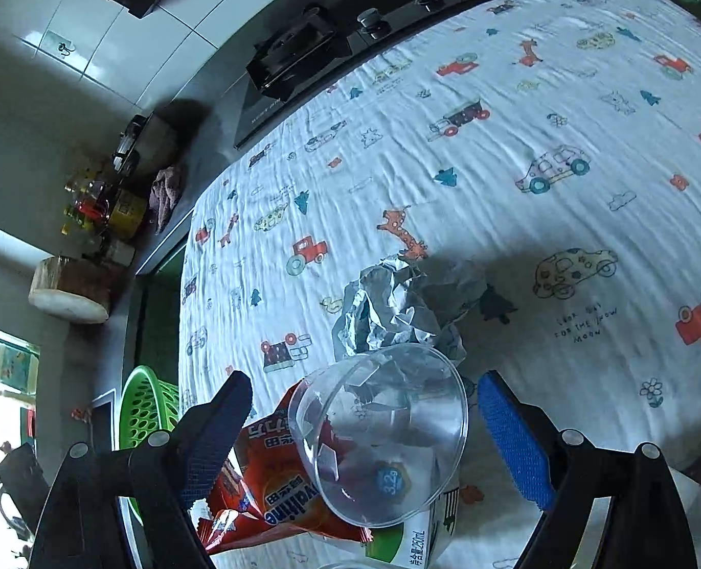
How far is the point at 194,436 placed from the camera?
0.234 ft

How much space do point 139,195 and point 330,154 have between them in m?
0.798

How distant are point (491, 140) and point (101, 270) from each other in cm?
89.3

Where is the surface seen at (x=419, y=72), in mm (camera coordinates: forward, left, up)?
(260, -67, 215)

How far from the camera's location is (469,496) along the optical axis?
12.9cm

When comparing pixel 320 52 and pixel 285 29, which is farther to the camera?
pixel 285 29

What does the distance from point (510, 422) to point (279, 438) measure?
0.306 ft

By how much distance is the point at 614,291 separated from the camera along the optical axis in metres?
0.118

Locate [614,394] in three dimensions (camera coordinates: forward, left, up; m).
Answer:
(0.104, -0.126, -0.052)

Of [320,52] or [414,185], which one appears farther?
[320,52]

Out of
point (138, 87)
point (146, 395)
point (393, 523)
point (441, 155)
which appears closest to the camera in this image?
point (393, 523)

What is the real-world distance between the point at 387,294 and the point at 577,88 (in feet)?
0.718

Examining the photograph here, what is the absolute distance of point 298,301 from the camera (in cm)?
24.8

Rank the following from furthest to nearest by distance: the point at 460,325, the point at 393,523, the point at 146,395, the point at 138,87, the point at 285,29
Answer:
the point at 138,87
the point at 285,29
the point at 146,395
the point at 460,325
the point at 393,523

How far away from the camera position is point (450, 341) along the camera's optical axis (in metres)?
0.120

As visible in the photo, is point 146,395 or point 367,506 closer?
point 367,506

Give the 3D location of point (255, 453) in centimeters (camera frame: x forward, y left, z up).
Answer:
(12.0, 4.2, -7.4)

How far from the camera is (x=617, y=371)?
107 millimetres

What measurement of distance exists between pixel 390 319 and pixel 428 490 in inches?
2.93

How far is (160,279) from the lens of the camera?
703mm

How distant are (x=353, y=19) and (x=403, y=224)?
1.803 ft

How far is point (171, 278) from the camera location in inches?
27.98

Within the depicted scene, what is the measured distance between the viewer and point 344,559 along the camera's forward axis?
151 millimetres
